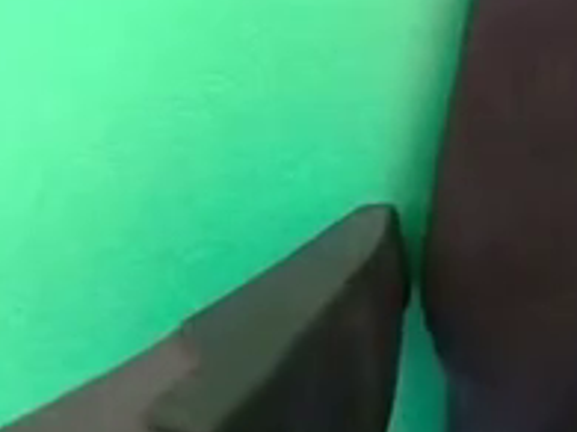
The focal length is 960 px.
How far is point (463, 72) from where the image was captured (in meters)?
0.101

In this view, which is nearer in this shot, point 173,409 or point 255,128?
point 173,409

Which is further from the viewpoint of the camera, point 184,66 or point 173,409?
point 184,66

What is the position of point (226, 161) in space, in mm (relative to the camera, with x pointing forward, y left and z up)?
(104, 6, 6)

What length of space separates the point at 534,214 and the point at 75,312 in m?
0.048

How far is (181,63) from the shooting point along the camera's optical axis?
103mm

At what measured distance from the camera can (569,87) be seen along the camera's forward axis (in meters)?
0.098

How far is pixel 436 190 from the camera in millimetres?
103

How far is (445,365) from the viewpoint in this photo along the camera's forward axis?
104mm

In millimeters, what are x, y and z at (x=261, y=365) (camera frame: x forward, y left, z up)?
(72, 1, -11)

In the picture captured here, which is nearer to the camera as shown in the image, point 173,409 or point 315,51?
point 173,409

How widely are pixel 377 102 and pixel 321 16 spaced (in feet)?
0.036

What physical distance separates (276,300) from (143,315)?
0.083 feet

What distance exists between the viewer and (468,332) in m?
0.102

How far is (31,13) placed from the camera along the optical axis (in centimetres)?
10.3

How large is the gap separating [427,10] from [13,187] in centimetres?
4.6

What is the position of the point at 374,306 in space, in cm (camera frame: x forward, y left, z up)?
(9.2, -0.8, -0.8)

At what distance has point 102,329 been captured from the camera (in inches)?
4.15

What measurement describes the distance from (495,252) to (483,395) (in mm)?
15

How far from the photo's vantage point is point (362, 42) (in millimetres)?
103
